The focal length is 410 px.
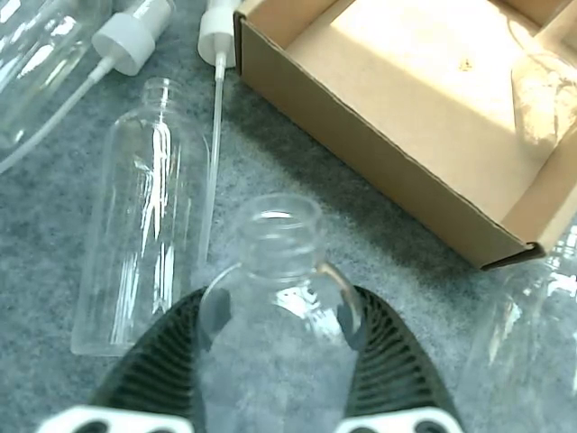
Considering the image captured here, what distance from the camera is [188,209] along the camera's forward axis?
0.182m

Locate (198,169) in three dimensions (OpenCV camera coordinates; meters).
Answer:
(-0.046, -0.022, 0.188)

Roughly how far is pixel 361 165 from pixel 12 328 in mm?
158

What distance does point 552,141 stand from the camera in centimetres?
21.1

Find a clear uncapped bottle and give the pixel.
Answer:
[274, 271]

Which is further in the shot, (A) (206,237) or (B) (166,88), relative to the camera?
(B) (166,88)

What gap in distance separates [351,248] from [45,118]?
0.153 m

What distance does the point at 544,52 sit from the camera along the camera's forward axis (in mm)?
228

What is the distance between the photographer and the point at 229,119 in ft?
0.650

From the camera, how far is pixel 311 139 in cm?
19.9

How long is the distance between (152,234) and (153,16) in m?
0.107

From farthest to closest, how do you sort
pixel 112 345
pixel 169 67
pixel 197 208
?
pixel 169 67 → pixel 197 208 → pixel 112 345

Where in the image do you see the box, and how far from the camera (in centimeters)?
(397, 172), 16.8 centimeters

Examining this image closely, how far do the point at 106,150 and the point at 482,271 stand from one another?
0.181 meters

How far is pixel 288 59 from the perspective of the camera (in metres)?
0.163

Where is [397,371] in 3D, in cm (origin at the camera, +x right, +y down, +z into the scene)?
(2.1, 3.4, 8.9)

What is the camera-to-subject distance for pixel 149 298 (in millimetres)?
168

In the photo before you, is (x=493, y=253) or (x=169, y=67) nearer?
(x=493, y=253)

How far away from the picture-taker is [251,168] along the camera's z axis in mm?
191
